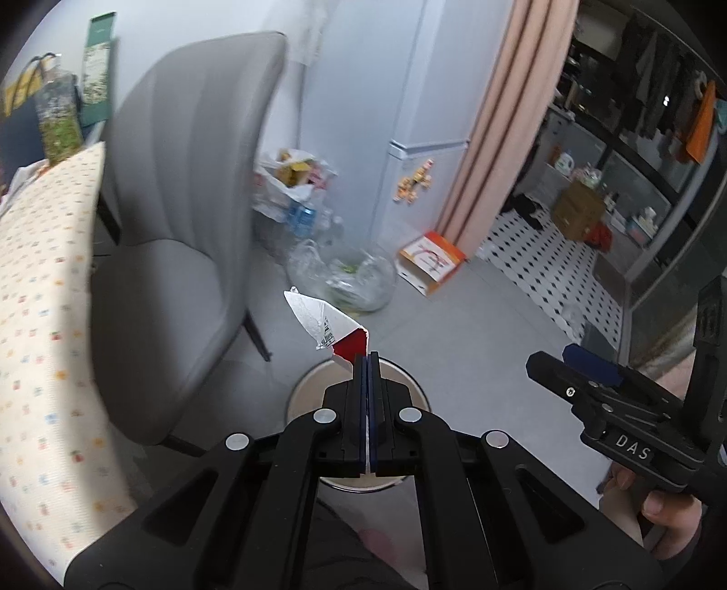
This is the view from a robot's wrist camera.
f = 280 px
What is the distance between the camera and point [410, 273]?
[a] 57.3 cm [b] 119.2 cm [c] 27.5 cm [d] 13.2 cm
b
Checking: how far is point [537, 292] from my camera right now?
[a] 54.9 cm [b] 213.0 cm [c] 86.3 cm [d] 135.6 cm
d
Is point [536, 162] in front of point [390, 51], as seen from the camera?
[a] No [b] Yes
a
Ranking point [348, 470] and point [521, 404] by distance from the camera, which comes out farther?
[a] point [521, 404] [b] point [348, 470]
a
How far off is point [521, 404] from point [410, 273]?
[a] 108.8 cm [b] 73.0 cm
b
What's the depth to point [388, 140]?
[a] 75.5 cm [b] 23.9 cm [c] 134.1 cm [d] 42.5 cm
a
